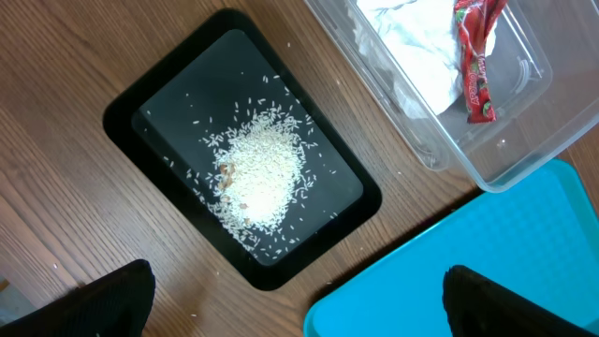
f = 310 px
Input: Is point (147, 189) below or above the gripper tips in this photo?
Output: Point (147, 189) appears above the gripper tips in the photo.
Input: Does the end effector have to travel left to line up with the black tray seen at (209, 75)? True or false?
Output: True.
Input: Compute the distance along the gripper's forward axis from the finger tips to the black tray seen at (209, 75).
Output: Around 282 mm to go.
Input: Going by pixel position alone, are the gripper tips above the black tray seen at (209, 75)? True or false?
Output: False.
